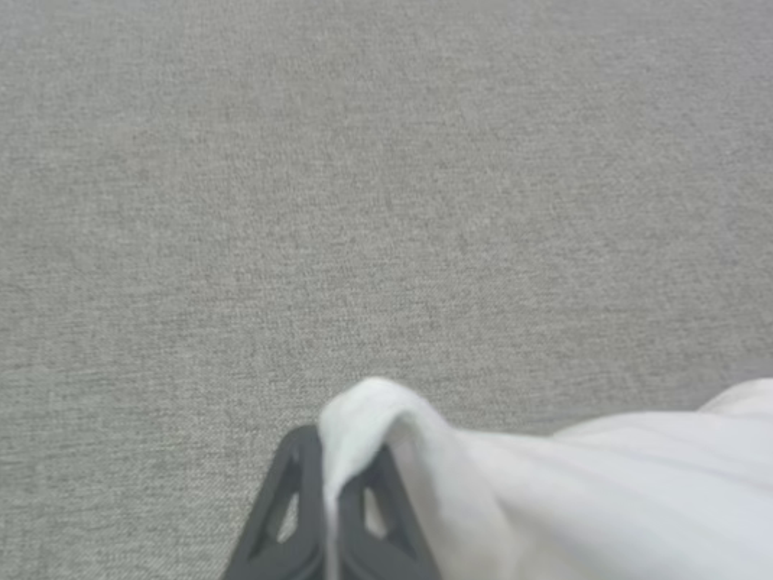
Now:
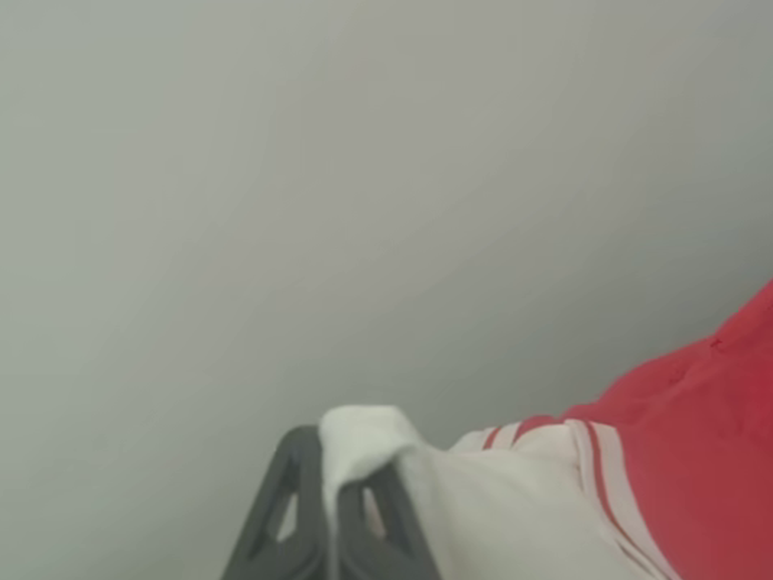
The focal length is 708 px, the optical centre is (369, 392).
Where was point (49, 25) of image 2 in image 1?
out of view
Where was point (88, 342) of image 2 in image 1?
out of view
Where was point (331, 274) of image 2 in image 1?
out of view
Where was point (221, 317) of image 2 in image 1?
out of view
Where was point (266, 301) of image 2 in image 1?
out of view
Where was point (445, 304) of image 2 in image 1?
out of view
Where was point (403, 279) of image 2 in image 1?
out of view
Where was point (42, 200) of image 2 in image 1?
out of view
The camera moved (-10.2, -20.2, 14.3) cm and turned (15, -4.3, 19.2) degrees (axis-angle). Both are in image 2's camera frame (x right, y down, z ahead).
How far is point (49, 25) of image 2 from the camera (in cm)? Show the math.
Same point in image 1: out of view, so can't triangulate
Depth ≈ 29.8 cm
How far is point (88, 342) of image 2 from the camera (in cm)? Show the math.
Same point in image 1: out of view, so can't triangulate
Depth ≈ 37.8 cm
